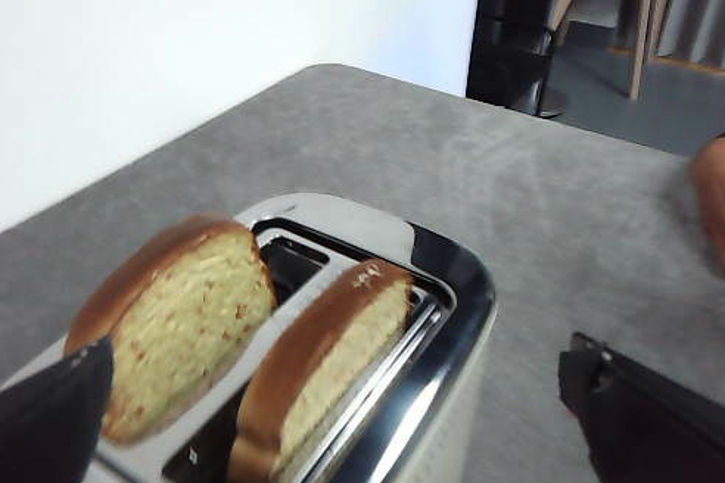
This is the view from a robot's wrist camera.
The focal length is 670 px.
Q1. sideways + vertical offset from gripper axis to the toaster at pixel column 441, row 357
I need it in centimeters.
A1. You'd move 4.5 centimeters right and 8.9 centimeters down.

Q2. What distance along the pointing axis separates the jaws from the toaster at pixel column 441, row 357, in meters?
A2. 0.143 meters from the fingertips.

